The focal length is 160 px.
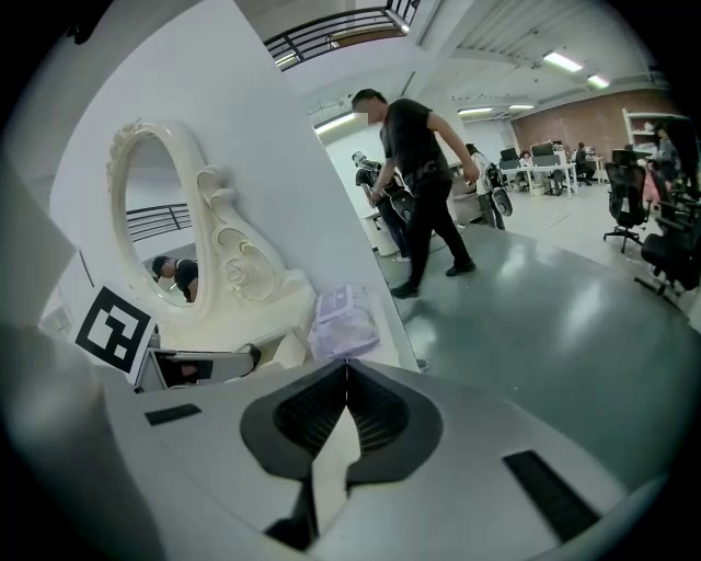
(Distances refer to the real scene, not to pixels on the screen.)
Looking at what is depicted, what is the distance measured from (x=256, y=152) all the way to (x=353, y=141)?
3.120m

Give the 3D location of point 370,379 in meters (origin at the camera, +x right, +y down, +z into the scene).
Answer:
(0.011, 0.053, 0.079)

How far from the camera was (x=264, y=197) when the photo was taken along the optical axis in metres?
0.310

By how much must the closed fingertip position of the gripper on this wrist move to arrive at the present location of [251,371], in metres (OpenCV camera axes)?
(-0.116, 0.065, 0.067)

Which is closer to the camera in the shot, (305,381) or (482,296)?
(305,381)

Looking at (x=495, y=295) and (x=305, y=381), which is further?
(x=495, y=295)

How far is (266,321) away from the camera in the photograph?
0.924 ft

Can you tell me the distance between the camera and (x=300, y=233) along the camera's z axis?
1.112 ft

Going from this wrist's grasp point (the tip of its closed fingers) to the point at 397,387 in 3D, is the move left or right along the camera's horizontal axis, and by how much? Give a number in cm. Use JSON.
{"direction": "right", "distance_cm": 2.9}

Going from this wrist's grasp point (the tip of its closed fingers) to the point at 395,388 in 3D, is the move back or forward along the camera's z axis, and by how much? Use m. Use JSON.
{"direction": "back", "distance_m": 0.039}

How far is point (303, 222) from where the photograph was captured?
1.087 feet

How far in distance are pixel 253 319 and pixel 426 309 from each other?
4.477 feet

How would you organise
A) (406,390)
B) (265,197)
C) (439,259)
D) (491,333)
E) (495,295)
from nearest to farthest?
(406,390) < (265,197) < (491,333) < (495,295) < (439,259)

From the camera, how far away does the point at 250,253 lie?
0.312 metres

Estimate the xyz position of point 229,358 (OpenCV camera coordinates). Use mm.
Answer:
(-128, 86, 143)

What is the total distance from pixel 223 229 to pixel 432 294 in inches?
63.57

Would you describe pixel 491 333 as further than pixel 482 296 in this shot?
No

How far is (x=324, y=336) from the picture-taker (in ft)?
0.776

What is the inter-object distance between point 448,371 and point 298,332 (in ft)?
3.246

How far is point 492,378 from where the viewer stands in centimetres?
64.7

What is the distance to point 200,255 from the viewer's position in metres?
0.300

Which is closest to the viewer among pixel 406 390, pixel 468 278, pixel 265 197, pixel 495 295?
pixel 406 390

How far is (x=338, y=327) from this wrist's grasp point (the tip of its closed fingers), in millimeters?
132

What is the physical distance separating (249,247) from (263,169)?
0.551 feet

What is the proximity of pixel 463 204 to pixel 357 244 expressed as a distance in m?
3.512

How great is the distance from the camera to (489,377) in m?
0.662

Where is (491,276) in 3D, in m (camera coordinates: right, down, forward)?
(1.355, -0.014, 1.308)
